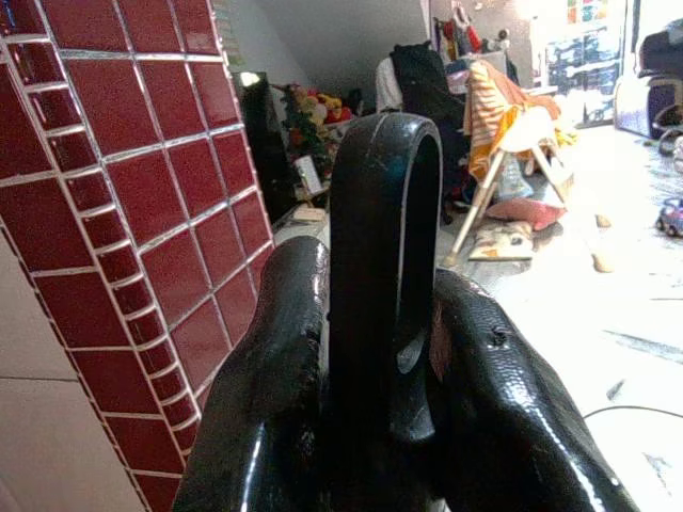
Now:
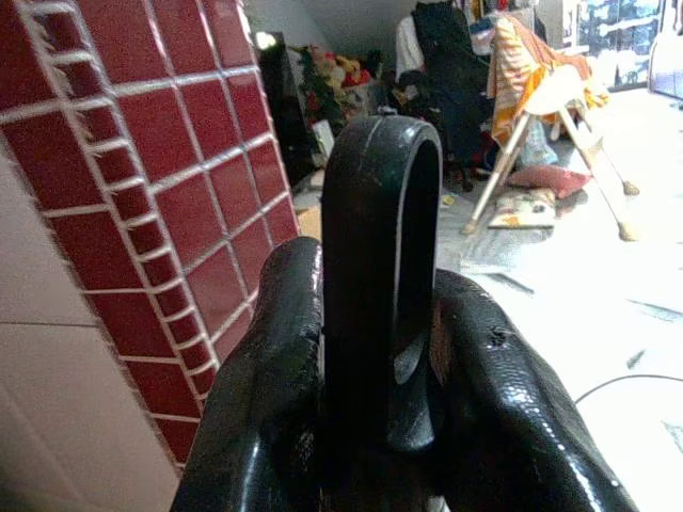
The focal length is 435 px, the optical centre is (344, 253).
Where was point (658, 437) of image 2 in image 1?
[641, 471]
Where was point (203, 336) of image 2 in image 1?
[187, 391]
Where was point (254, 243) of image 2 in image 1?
[238, 295]
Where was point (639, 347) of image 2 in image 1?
[618, 377]
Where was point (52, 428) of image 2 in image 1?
[25, 486]
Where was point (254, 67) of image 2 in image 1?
[240, 124]
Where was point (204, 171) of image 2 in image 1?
[190, 228]
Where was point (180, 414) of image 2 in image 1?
[163, 470]
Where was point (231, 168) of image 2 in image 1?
[216, 222]
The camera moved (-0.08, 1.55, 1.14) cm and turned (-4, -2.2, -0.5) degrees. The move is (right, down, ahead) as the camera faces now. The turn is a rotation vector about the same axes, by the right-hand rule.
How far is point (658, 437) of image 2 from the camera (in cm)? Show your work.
Match in image 1: (641, 471)
Lens distortion: small
With the camera's turn undone = (641, 471) rotated by (4, 2.2, 0.5) degrees = (654, 442)
Parallax in y = 442 - 437 = 5 px, too small to triangulate
Estimated depth: about 92.1 cm
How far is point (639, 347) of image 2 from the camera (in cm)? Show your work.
Match in image 1: (618, 377)
Lens distortion: small
With the camera's turn undone = (618, 377) rotated by (4, 2.2, 0.5) degrees = (636, 350)
Parallax in x = 636 - 639 = -3 px, too small to triangulate
Estimated depth: about 116.1 cm
